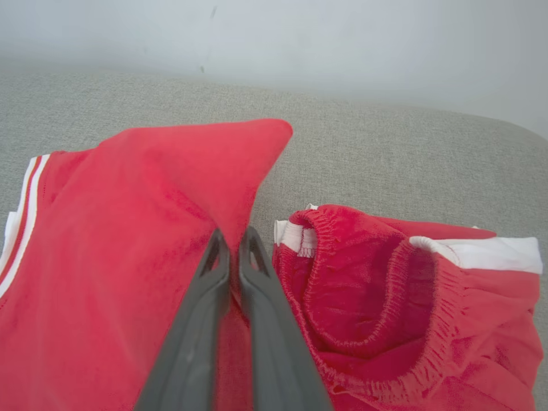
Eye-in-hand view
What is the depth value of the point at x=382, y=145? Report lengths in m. The point at x=382, y=145 sits about 0.29 meters away.
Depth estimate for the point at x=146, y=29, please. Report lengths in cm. About 38 centimeters from the camera.
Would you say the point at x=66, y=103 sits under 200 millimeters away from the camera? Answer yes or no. No
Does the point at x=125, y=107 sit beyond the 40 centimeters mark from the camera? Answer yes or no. No
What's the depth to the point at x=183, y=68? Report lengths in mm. The point at x=183, y=68 sits about 432 millimeters away.
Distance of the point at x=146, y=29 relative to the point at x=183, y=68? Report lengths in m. About 0.07 meters apart.
